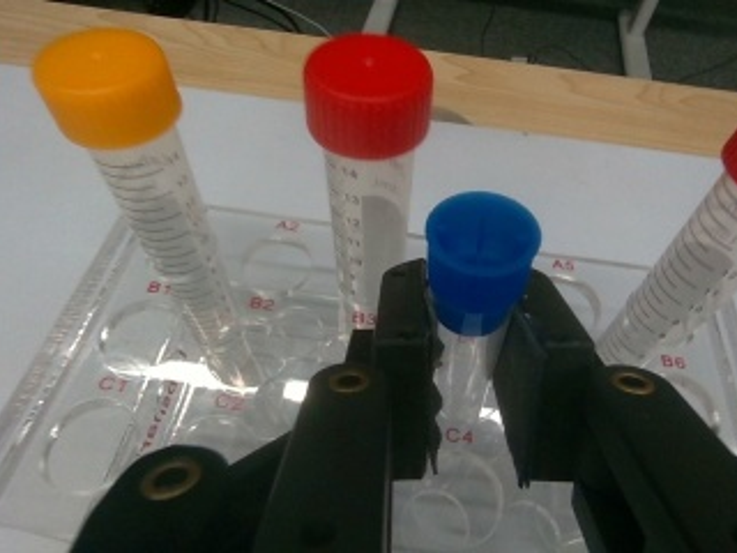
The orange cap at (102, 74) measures two centimetres across.
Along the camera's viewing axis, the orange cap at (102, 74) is eight centimetres out.
